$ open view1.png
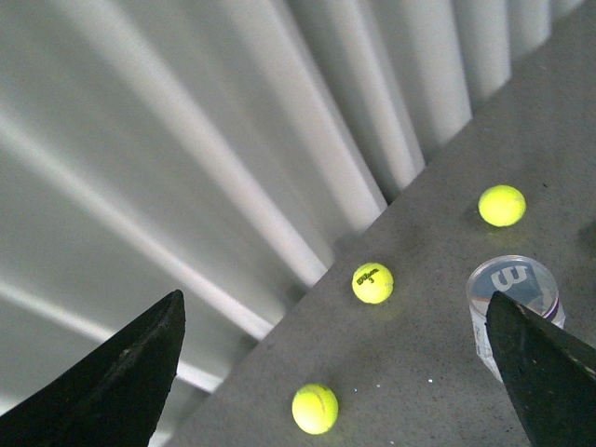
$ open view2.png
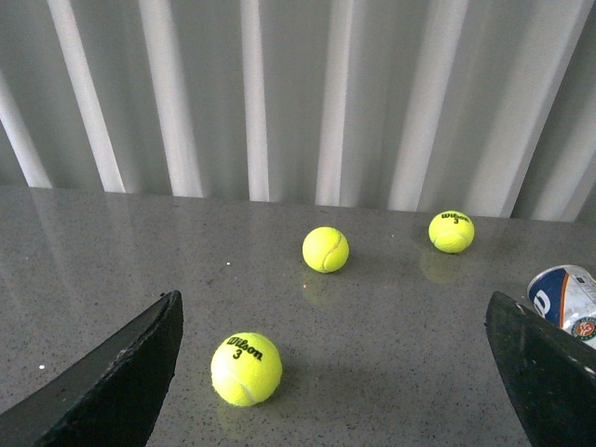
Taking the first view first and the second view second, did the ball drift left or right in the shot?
left
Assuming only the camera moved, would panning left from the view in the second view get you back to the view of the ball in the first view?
yes
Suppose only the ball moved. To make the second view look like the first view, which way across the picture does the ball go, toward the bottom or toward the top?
toward the top
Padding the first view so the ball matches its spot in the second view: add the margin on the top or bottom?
top
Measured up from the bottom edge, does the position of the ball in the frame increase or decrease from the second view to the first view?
increase
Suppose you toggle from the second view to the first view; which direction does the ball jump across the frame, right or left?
right
